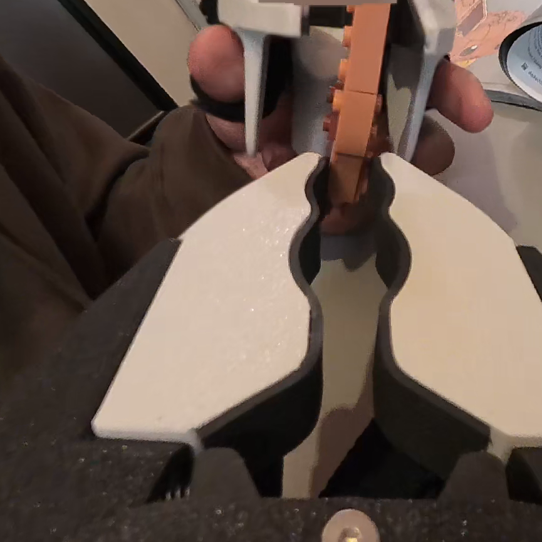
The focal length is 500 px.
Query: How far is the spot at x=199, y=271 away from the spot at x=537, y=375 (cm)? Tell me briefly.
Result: They're about 5.7 cm apart.
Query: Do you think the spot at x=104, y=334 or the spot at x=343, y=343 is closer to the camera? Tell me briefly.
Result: Should be the spot at x=104, y=334.
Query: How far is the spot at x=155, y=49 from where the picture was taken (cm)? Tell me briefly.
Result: It's roughly 273.1 cm from the lens.
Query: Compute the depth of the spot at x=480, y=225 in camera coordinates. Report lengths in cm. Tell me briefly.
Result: Close to 9.5 cm.
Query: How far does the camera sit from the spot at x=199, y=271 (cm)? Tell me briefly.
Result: Approximately 9.2 cm.
